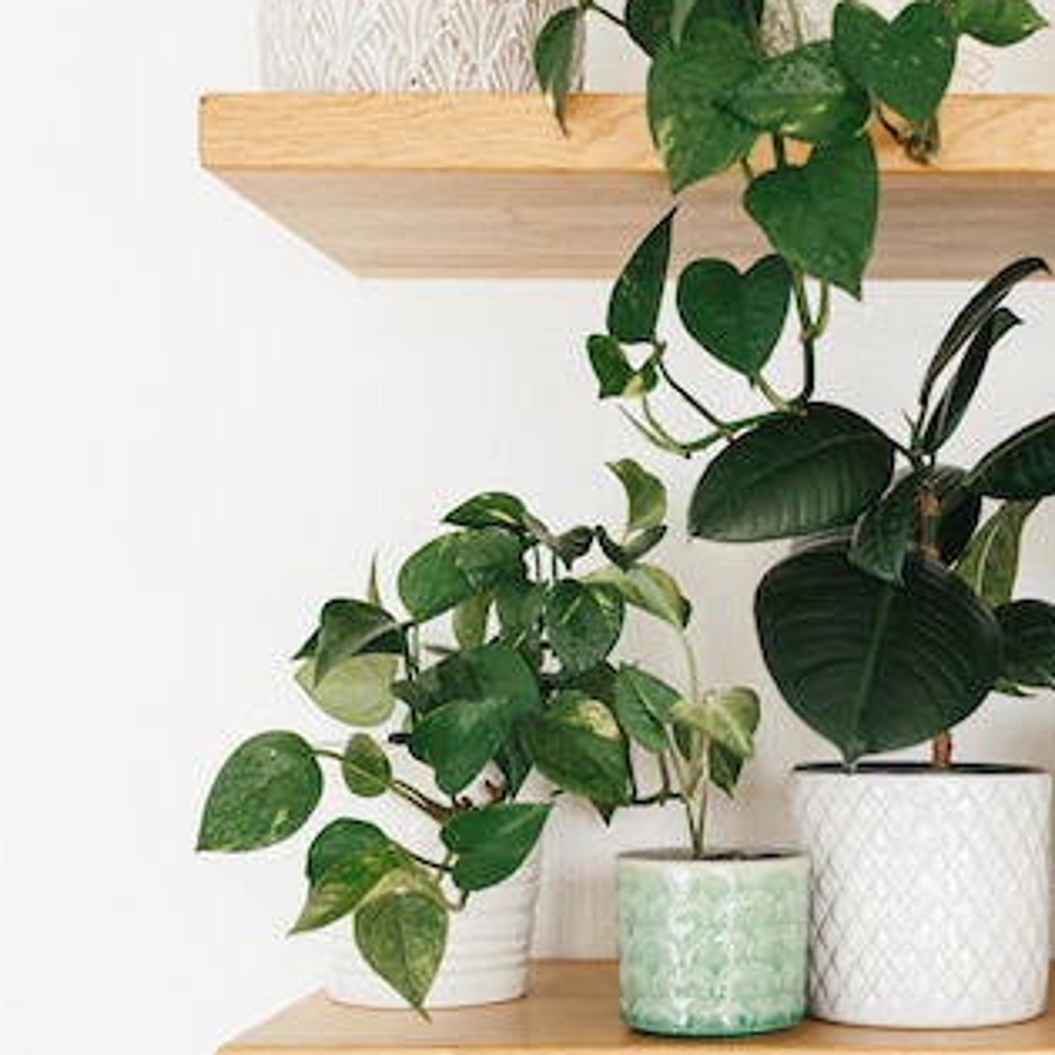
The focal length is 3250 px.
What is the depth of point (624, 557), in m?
1.52
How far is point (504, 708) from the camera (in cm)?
146.9
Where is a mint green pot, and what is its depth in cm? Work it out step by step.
Location: (711, 939)
Endpoints: (617, 932), (808, 949)
Span in the image = √((808 − 617)² + (949 − 932)²) = 192 px
Real span ≈ 8.5 cm
Distance from the camera = focal length × real span / span in the image = 3250 × 8.5 / 192 = 143.9 cm
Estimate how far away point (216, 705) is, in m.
1.70
